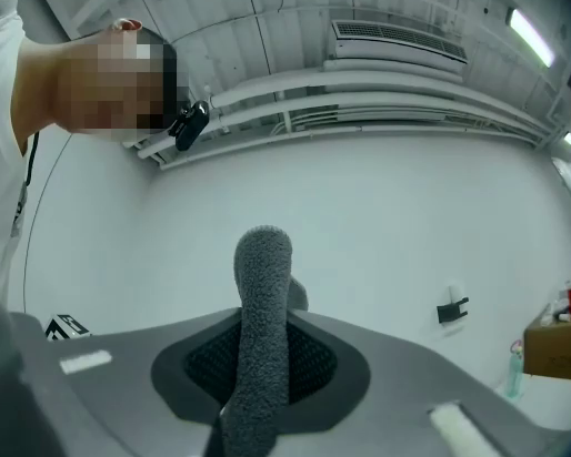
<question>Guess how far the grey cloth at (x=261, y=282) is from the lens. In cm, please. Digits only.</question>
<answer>9.0</answer>
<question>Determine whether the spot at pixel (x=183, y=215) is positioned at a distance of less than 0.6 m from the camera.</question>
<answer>no</answer>
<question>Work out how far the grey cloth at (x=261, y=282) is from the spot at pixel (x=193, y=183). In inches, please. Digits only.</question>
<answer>59.9</answer>
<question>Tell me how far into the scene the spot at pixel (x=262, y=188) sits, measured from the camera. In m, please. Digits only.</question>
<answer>1.189</answer>
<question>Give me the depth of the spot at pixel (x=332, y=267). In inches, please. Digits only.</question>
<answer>35.2</answer>
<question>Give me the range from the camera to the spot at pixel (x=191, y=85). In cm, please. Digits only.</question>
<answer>108.5</answer>
